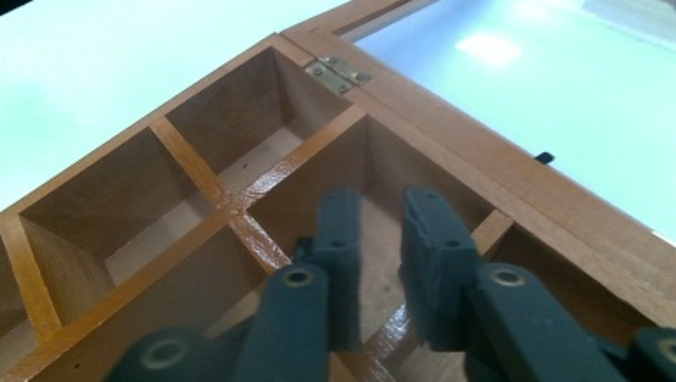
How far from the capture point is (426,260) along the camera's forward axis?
0.075 metres

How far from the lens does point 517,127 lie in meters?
0.190

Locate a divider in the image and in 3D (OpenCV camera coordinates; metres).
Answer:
(191, 172), at (-0.053, -0.007, 0.138)

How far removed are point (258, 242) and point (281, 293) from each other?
0.178ft

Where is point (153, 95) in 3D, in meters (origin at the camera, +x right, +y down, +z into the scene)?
(-0.118, -0.061, 0.246)

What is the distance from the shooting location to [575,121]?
0.610 ft

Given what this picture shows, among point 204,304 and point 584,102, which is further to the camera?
point 584,102

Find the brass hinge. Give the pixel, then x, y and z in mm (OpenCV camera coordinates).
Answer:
(338, 70), at (0, -49, 156)

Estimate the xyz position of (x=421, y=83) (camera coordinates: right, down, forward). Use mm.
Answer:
(47, -61, 215)

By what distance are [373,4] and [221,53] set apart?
0.117 metres

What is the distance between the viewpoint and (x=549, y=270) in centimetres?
11.0

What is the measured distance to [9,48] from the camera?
0.991 feet

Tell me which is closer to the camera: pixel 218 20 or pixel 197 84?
pixel 197 84

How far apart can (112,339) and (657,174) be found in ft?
0.736

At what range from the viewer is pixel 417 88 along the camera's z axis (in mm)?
149

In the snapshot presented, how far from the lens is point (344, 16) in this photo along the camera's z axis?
0.604 feet

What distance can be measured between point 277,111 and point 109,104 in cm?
12.8

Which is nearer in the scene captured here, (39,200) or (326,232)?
(326,232)

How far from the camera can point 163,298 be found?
12.5 cm
